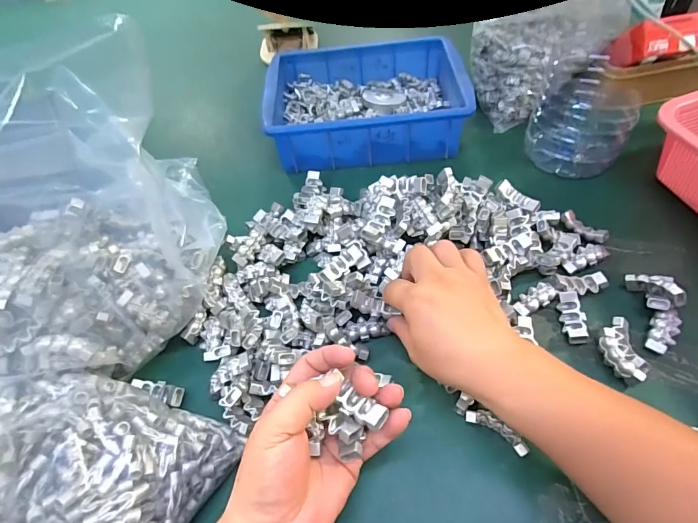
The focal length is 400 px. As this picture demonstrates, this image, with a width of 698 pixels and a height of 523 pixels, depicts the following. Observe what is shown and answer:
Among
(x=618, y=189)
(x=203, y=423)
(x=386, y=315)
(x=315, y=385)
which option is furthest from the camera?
(x=618, y=189)

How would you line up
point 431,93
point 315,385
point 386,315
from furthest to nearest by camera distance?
point 431,93 > point 386,315 > point 315,385

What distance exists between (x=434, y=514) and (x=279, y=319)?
19.1 cm

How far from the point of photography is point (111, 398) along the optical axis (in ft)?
0.94

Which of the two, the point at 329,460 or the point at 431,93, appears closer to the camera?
the point at 329,460

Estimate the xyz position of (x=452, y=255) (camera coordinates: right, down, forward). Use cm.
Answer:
(8.1, -0.4, 31.0)

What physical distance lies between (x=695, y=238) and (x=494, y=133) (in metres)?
0.24

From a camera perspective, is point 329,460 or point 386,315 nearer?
point 329,460

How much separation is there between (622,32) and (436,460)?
1.745 feet

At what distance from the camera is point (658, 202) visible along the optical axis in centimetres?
42.5

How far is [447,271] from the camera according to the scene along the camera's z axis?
0.30 m

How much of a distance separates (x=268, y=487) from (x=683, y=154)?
47.1 cm

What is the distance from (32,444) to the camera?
257mm

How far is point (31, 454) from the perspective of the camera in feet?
0.83

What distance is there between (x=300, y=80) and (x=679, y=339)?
52.2 centimetres

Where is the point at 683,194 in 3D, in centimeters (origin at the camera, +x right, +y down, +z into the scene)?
(34.7, -7.0, 40.7)

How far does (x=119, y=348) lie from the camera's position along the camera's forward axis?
12.77 inches

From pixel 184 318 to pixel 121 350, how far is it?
55 mm

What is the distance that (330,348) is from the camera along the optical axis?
0.902 feet

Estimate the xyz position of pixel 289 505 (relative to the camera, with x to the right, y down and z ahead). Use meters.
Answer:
(-0.033, 0.137, 0.223)

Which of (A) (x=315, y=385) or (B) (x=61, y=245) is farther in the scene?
(B) (x=61, y=245)

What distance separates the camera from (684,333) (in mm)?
337

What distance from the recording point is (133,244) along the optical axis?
15.22 inches
